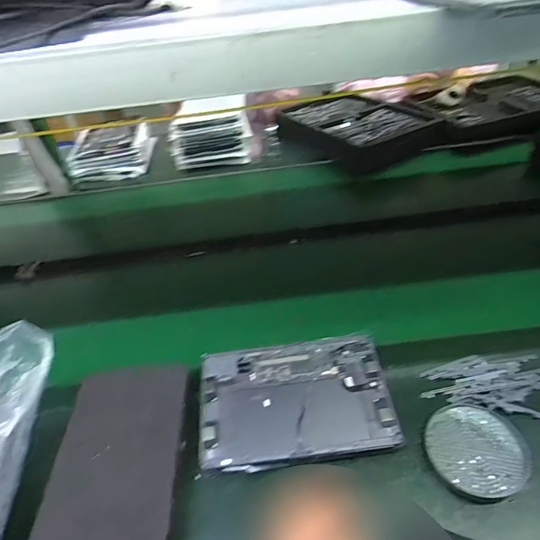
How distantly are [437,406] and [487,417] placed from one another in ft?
0.204

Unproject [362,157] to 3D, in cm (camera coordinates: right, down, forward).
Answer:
(24.0, -29.2, 106.4)

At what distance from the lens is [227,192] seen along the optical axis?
1362 mm

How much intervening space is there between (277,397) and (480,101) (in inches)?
37.74

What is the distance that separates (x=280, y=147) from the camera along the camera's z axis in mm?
1271

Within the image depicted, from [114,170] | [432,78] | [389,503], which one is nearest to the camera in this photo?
[389,503]

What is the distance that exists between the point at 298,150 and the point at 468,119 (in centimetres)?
45.7

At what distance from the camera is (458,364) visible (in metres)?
0.623

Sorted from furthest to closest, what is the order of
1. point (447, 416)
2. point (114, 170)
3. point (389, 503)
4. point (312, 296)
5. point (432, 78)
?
point (312, 296) → point (114, 170) → point (432, 78) → point (447, 416) → point (389, 503)

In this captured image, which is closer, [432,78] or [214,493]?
[214,493]

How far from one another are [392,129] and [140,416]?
88.0 centimetres

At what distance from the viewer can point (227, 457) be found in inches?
20.53

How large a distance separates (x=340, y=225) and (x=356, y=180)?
252mm

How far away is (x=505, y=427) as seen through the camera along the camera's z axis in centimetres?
53.5

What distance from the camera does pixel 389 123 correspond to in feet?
3.486

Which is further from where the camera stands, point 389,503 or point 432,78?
point 432,78

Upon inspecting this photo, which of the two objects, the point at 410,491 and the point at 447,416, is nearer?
the point at 410,491

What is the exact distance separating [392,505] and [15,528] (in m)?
0.451

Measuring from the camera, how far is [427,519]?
468 mm

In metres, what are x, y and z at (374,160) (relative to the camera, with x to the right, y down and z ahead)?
(0.269, -0.282, 1.057)

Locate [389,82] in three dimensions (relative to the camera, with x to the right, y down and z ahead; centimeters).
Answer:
(34.0, -53.6, 117.4)

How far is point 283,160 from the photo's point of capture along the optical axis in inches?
51.73

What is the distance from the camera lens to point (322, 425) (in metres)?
0.544
